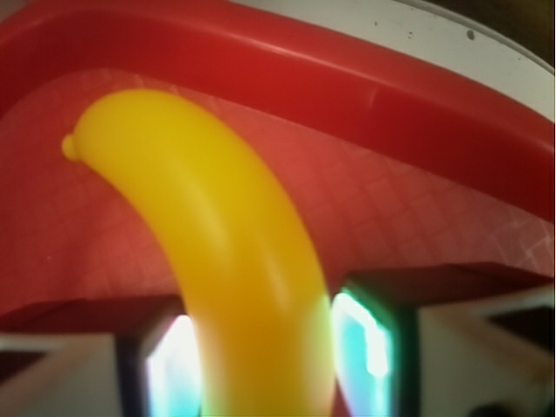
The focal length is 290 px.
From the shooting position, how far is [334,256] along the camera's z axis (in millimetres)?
70

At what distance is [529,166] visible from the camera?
6.2 cm

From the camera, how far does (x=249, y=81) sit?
71 mm

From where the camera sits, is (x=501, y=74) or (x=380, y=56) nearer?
(x=380, y=56)

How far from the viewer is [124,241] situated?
0.238 feet

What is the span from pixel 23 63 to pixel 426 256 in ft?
0.408

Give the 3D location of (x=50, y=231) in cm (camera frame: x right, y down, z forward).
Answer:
(-5.7, 0.5, 7.4)

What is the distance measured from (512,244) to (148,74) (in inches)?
4.30

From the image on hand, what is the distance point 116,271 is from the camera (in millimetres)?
71

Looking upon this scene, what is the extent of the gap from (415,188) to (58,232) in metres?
0.095

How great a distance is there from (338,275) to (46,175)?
0.083m

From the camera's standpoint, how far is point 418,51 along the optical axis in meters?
0.084

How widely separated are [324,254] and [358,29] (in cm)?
7.1

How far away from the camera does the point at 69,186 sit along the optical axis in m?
0.076

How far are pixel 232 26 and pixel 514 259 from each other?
0.297 feet

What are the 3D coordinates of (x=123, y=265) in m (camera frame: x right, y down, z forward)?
(-0.035, 0.013, 0.071)

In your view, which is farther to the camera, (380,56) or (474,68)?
(474,68)

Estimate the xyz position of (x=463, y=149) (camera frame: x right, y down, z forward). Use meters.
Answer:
(0.047, -0.015, 0.065)

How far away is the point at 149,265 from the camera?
0.233 feet

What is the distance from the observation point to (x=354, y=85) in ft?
0.208
